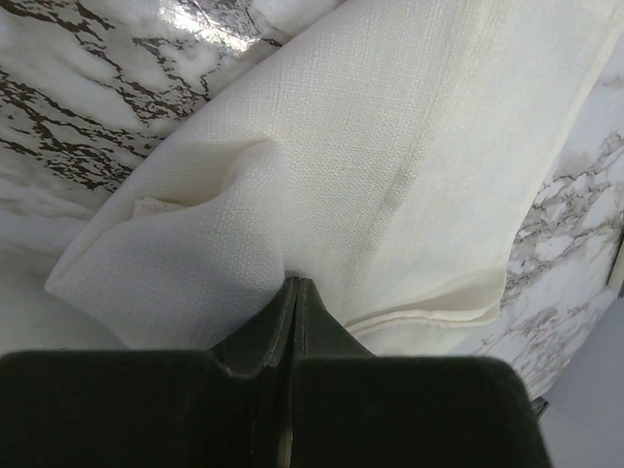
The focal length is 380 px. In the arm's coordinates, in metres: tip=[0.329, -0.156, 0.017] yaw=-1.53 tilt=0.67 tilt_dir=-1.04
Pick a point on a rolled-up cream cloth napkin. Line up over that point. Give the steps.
Rolled-up cream cloth napkin: at (373, 165)
Spot straight below the gripper: (296, 285)
Error right in the image ≈ 0.030 m
Error up in the image ≈ 0.045 m
Image right, in the arm's axes = (cos(yaw), sin(yaw)) = (cos(-1.53), sin(-1.53)) = (0.041, -0.999)
Image up, in the arm's axes = (-sin(yaw), cos(yaw)) = (0.999, 0.041)
Move = error right × image right + error up × image up = 0.030 × (0.041, -0.999) + 0.045 × (0.999, 0.041) = (0.046, -0.028) m
Goal = tip + move = (0.329, -0.156) + (0.046, -0.028) = (0.375, -0.184) m
Distance to move = √(0.046² + (-0.028)²) = 0.054 m
Lined up before the move (within 0.02 m)? 0.054 ≥ 0.02, so no
